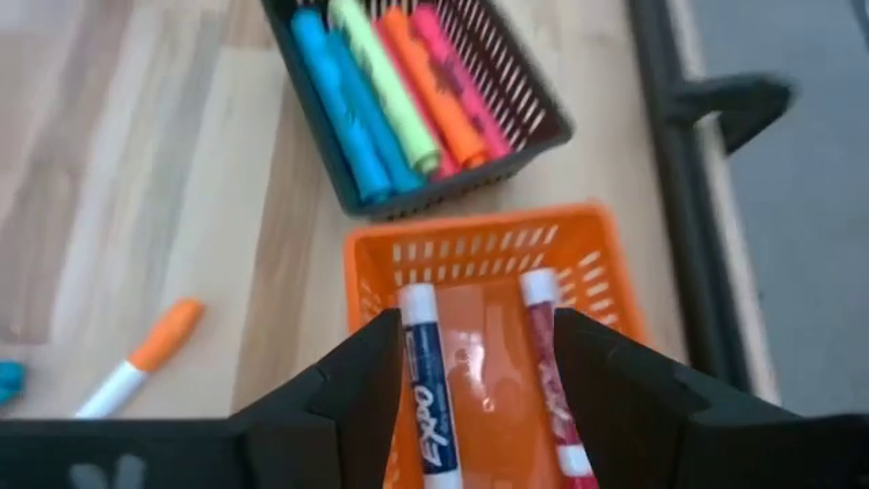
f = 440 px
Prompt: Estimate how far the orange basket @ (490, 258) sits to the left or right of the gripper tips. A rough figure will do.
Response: Measured sideways from the fingers, the position of the orange basket @ (490, 258) is 16 millimeters right.

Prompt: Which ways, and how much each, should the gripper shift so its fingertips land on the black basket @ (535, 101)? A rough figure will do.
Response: In the end effector's own frame, reaching the black basket @ (535, 101) takes a move of 39 millimeters right, 46 millimeters up and 134 millimeters forward.

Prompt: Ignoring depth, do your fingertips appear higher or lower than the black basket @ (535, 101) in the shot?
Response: The fingertips are lower in the shot.

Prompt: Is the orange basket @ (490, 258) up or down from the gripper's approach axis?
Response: In the gripper's frame, the vertical direction toward the orange basket @ (490, 258) is down.

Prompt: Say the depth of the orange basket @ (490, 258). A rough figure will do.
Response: The z-distance from the camera to the orange basket @ (490, 258) is 213 millimeters.

